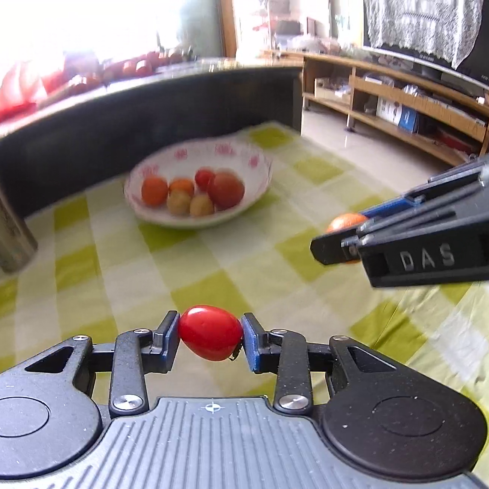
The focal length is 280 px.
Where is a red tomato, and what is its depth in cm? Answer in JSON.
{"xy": [208, 330], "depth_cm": 13.3}
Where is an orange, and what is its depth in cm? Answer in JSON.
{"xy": [153, 186], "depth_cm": 31.4}
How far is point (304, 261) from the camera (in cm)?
26.0
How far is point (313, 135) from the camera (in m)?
1.23
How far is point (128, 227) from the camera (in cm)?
32.7
